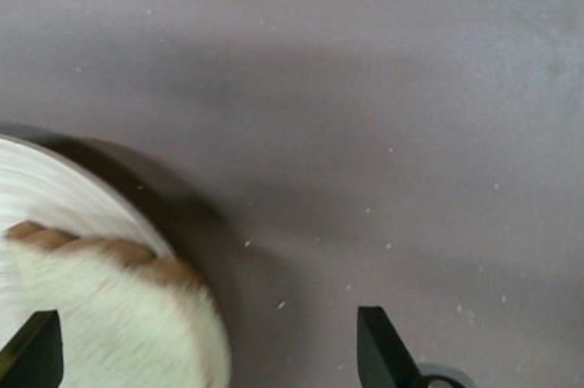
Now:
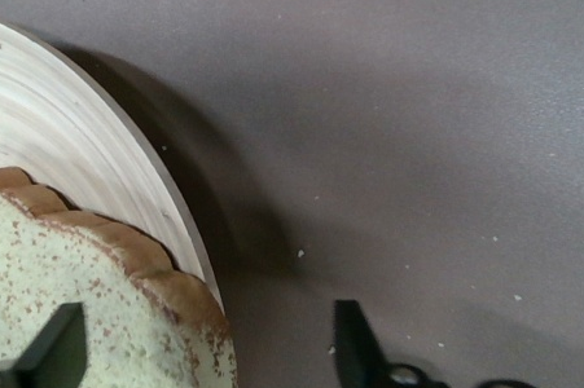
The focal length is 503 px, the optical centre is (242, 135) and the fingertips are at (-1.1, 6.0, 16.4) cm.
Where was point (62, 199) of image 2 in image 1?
[64, 234]
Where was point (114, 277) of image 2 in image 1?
[114, 274]
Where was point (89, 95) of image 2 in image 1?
[65, 170]
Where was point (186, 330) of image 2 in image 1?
[172, 289]
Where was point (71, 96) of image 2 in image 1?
[52, 172]
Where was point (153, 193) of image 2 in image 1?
[125, 217]
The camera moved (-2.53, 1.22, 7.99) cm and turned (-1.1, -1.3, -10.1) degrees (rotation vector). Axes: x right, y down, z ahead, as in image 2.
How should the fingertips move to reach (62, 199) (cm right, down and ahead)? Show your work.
Match in image 1: (64, 234)
Lens distortion: small
Without the rotation = (64, 234) rotated by (1.1, 1.3, 10.1) degrees = (64, 192)
Shift in y = 192 - 199 = -7 px, too small to triangulate
Estimated depth ≈ 22.1 cm
Right of the camera = (x - centre x) · depth / focal length = (62 - 242) · 22.1 / 503 = -7.9 cm
Down from the camera = (y - centre y) · depth / focal length = (199 - 135) · 22.1 / 503 = 2.8 cm
Offset = (right, down, depth) - fingertips = (-7.9, 2.8, 22.1) - (-1.1, 6.0, 16.4) = (-6.8, -3.2, 5.7) cm
Would the fingertips close on that exact spot? no
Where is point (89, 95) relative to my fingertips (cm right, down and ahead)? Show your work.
Match in image 1: (65, 170)
Lens distortion: small
Without the rotation = (65, 170) rotated by (1.1, 1.3, 10.1) degrees = (75, 130)
Shift in y = 130 - 95 = 35 px
Pixels from centre = 130 - 135 = -5 px
Depth = (focal length · move down - pixels from centre · move ahead) / shift = (503 · 1.22 - (-5) · 7.99) / 35 = (613.66 - (-39.95)) / 35 = 653.61 / 35 = 18.7 cm
Right of the camera = (x - centre x) · depth / focal length = (89 - 242) · 18.7 / 503 = -5.7 cm
Down from the camera = (y - centre y) · depth / focal length = (95 - 135) · 18.7 / 503 = -1.5 cm
Offset = (right, down, depth) - fingertips = (-5.7, -1.5, 18.7) - (-1.1, 6.0, 16.4) = (-4.6, -7.5, 2.3) cm
Would the fingertips close on that exact spot? no
